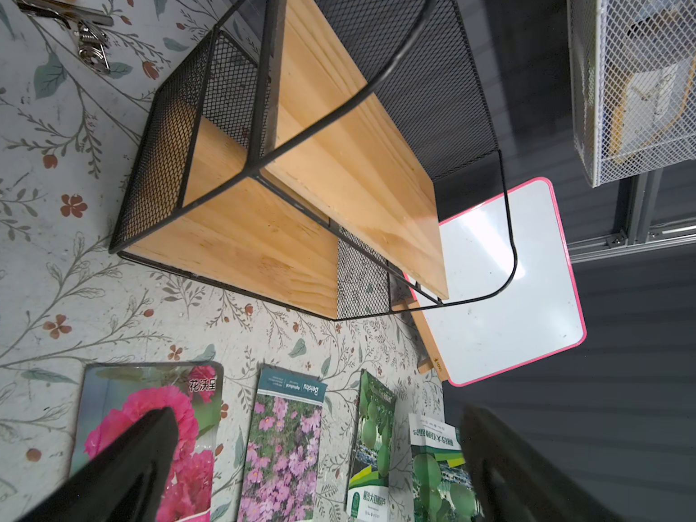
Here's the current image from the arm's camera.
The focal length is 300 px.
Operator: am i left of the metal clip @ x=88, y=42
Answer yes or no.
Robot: No
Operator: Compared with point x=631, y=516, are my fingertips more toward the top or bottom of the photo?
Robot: Top
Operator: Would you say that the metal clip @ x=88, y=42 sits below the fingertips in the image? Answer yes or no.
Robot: No
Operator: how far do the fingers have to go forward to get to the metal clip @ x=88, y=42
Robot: 22.9 centimetres
